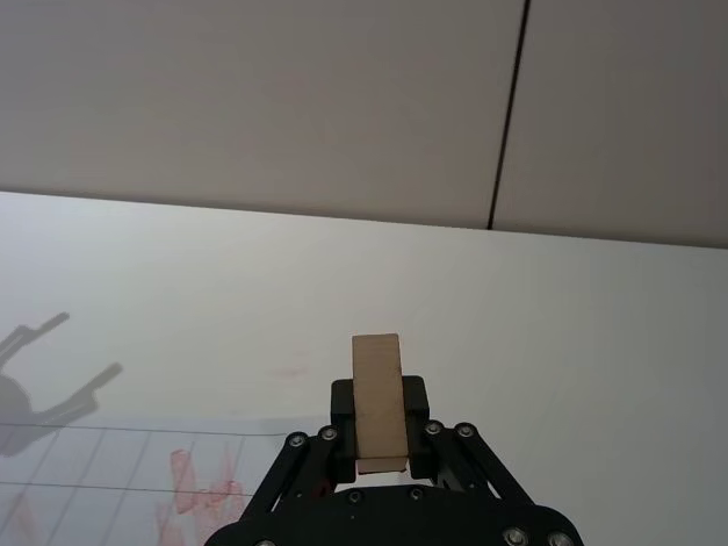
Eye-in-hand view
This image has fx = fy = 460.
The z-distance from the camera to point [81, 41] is 43 centimetres.
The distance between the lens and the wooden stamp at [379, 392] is 16 centimetres.
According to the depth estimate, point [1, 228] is 45 centimetres from the camera.
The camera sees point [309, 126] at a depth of 44 centimetres.
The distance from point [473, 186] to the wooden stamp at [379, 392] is 33 centimetres.
